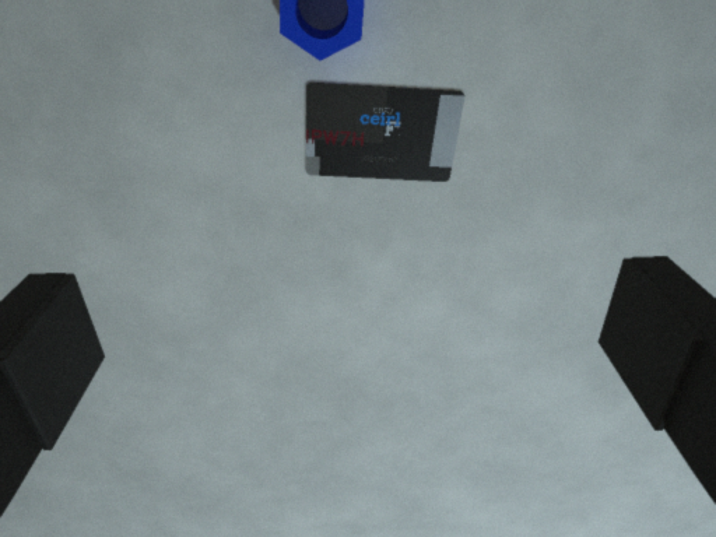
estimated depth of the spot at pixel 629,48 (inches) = 10.5
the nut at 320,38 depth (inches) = 9.6
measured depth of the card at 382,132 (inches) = 11.4
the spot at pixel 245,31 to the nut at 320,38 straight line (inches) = 1.7
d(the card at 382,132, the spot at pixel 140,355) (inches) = 9.9
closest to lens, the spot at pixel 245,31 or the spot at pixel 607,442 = spot at pixel 245,31
